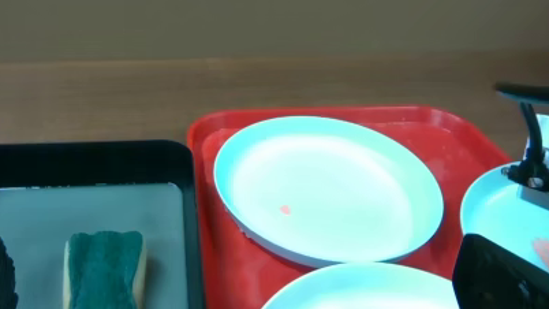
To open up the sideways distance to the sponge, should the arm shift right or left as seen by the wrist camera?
right
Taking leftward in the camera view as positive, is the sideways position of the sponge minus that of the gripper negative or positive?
positive
